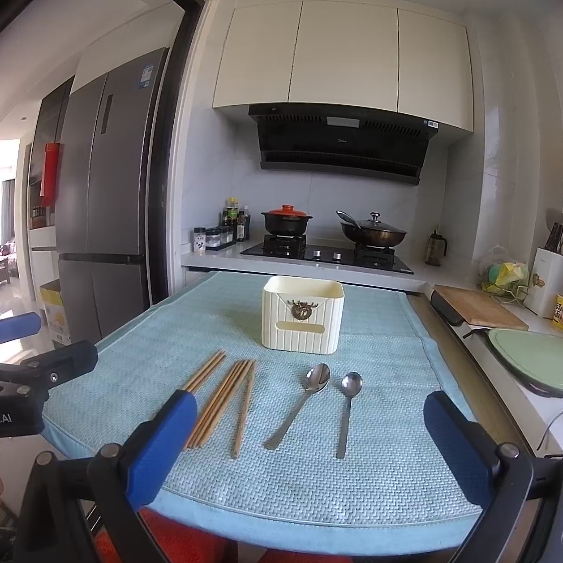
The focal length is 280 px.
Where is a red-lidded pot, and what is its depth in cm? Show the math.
Location: (285, 221)
Edges: (264, 220), (308, 220)
Size in pixels = 308 - 264 = 44 px
True size ≈ 21.1 cm
Distance = focal length · true size / size in pixels = 280 · 21.1 / 44 = 134.3 cm
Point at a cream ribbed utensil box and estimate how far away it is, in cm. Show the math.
Location: (302, 310)
Edges: (262, 310), (341, 319)
Size in pixels = √((341 - 262)² + (319 - 310)²) = 80 px
True size ≈ 15.9 cm
Distance = focal length · true size / size in pixels = 280 · 15.9 / 80 = 55.6 cm
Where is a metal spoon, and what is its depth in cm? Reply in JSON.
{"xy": [317, 379], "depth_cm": 46.6}
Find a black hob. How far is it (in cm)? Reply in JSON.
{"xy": [287, 247], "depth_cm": 129.3}
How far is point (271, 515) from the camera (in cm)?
24.0
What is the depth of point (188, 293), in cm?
84.1
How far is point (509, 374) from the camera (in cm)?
40.7
